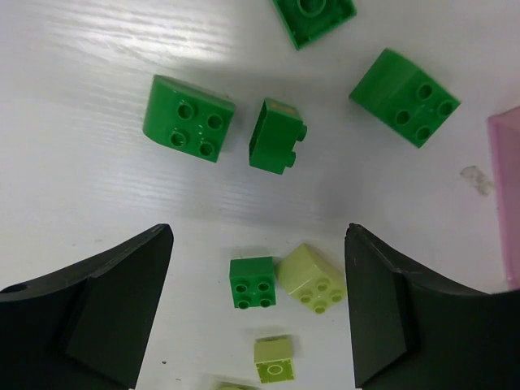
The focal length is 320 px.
Up or down in the image: which way must the lime brick at [307, 276] move to reach the dark green lego at [396, 91]?
Options: down | up
up
To get to the lime brick at [307, 276] in this view, which way must the dark green lego at [396, 91] slide, left or right?
Options: right | left
left
